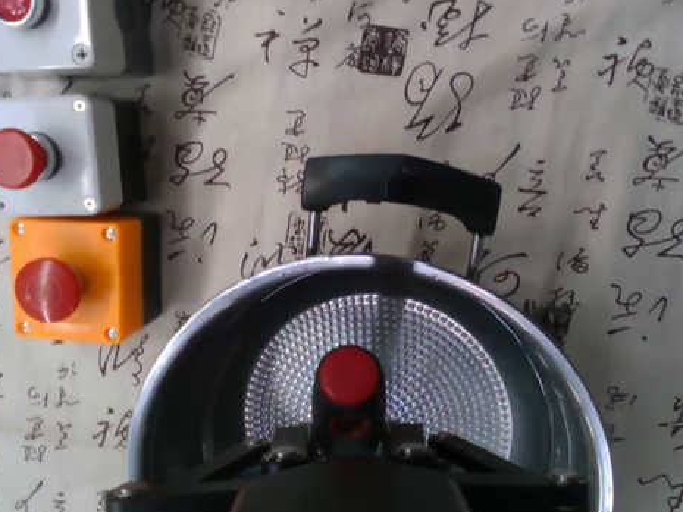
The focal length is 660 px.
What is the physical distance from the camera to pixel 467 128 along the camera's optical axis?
433 mm

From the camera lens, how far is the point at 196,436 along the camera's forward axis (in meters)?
0.457

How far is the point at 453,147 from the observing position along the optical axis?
437 mm

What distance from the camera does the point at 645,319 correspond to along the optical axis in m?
0.439

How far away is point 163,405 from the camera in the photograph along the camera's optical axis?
1.339 feet

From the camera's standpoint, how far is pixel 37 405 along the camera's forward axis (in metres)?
0.514

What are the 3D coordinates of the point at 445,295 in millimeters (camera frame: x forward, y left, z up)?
(430, -68, -26)

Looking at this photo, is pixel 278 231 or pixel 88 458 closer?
pixel 278 231

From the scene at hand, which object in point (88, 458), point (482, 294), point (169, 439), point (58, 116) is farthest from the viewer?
point (88, 458)

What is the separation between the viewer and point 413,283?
1.422ft

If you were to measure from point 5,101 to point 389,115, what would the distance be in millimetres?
235

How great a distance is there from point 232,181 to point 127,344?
146 mm

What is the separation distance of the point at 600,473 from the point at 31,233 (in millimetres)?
365

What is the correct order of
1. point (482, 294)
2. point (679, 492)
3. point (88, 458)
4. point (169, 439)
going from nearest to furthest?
point (482, 294) → point (169, 439) → point (679, 492) → point (88, 458)

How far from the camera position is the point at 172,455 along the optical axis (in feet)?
1.427

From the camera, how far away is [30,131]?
40.6cm

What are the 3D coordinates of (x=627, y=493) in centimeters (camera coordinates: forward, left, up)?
(46.4, -20.1, -16.7)

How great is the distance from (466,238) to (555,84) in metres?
0.114

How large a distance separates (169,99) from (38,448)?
0.285m

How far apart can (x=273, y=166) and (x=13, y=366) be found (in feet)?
0.830

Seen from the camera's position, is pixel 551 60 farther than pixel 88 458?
No

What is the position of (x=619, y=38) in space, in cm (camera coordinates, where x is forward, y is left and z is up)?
(41.1, -17.3, 13.6)

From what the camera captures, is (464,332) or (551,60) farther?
(464,332)
